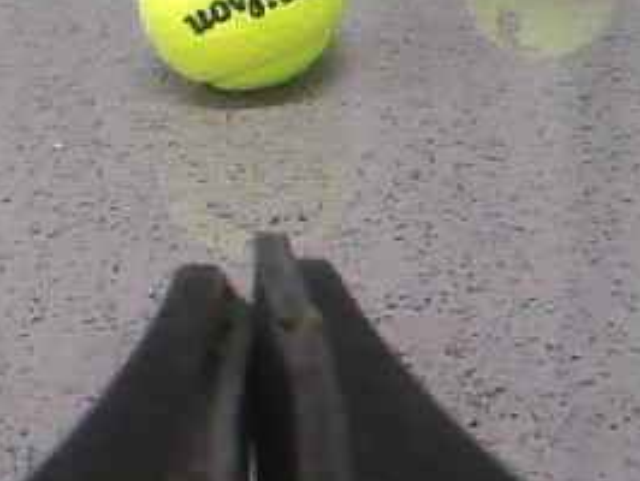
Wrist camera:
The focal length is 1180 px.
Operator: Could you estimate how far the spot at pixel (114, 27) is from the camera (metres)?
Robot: 0.443m
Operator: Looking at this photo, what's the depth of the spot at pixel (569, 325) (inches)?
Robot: 10.5in
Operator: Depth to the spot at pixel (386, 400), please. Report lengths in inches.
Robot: 3.6in
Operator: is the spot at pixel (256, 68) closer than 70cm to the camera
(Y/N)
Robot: Y
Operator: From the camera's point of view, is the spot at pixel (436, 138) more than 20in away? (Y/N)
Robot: N
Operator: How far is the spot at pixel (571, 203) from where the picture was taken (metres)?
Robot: 0.311m
